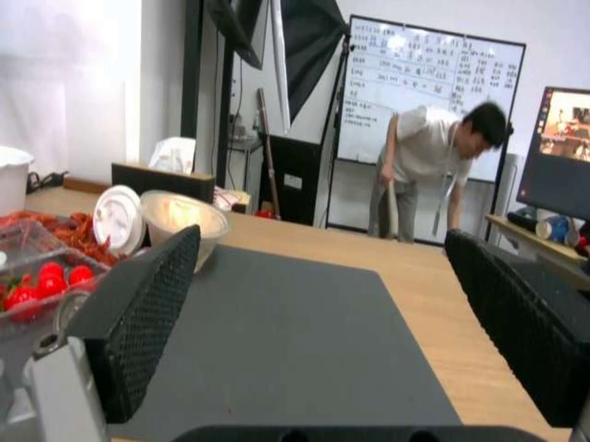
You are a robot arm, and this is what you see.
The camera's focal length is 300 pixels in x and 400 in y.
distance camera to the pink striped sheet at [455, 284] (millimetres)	no pink striped sheet in this image
